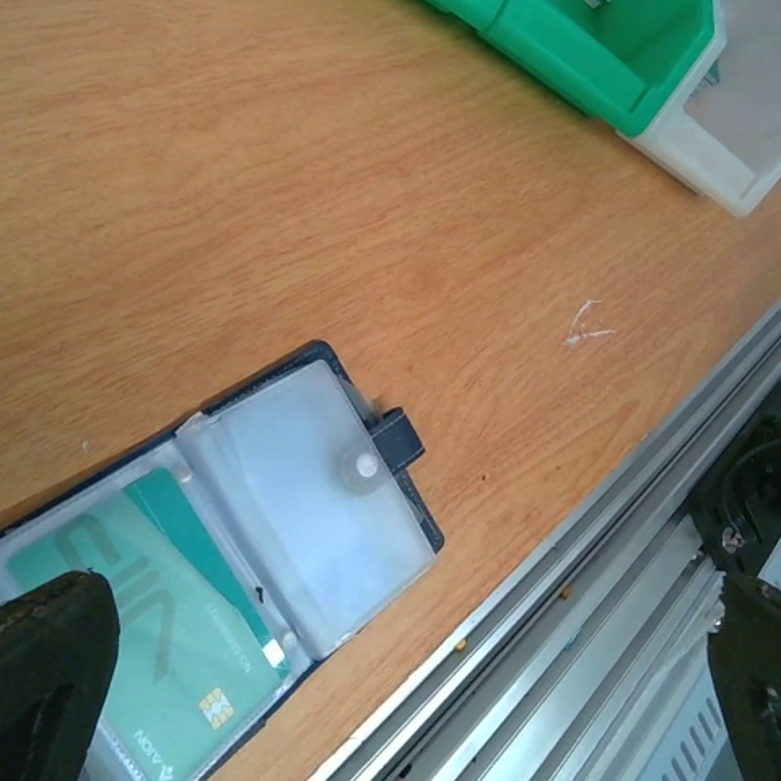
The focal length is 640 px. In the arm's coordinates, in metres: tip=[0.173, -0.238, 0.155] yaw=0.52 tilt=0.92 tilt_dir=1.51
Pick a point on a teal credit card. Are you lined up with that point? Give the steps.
Teal credit card: pixel (194, 674)
Going straight down, the gripper lands at: (165, 584)
Error right in the picture ≈ 0.012 m
Error up in the picture ≈ -0.027 m
Picture right, in the arm's axes = (cos(yaw), sin(yaw)) = (cos(0.52), sin(0.52)) = (0.868, 0.497)
Picture up, in the arm's axes = (-sin(yaw), cos(yaw)) = (-0.497, 0.868)
Move = error right × picture right + error up × picture up = 0.012 × (0.868, 0.497) + (-0.027) × (-0.497, 0.868) = (0.024, -0.017) m
Goal = tip + move = (0.173, -0.238) + (0.024, -0.017) = (0.197, -0.255) m
Length of the move = √(0.024² + (-0.017)²) = 0.029 m
Lined up (within 0.02 m)? 0.029 ≥ 0.02, so no
